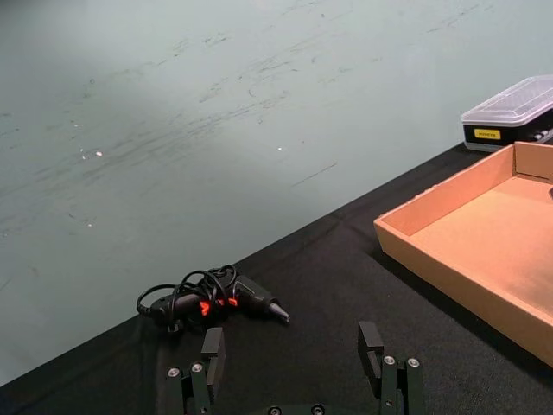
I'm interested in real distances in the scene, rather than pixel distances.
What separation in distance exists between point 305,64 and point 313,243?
1.363ft

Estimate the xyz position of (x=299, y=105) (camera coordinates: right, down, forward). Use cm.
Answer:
(4.5, -19.9, 70.4)

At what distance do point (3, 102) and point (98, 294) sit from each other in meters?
0.390

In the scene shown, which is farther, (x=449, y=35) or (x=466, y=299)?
(x=449, y=35)

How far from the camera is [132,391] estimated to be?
1.042 feet

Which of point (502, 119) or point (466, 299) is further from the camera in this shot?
point (502, 119)

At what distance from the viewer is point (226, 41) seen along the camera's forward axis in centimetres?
62.7

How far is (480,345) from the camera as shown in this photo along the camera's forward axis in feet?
0.771

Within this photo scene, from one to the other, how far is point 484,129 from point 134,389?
51.8cm

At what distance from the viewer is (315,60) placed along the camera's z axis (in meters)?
0.687

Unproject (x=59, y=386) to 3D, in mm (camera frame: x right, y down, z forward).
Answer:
(-235, 198, 363)

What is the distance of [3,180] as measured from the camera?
58.6cm

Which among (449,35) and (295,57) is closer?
(295,57)

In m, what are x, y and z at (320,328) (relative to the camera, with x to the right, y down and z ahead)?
(0.038, 0.112, 0.304)

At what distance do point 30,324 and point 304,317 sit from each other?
0.641m

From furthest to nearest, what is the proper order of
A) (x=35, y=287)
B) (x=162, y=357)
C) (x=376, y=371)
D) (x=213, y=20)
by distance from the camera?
(x=35, y=287), (x=213, y=20), (x=162, y=357), (x=376, y=371)

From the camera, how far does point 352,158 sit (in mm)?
780

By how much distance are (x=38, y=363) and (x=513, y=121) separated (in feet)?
3.097

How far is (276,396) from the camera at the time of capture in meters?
0.258

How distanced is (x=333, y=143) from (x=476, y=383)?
0.592 meters

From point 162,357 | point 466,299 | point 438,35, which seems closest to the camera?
point 466,299

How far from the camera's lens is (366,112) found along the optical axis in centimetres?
75.5

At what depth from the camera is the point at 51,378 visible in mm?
380
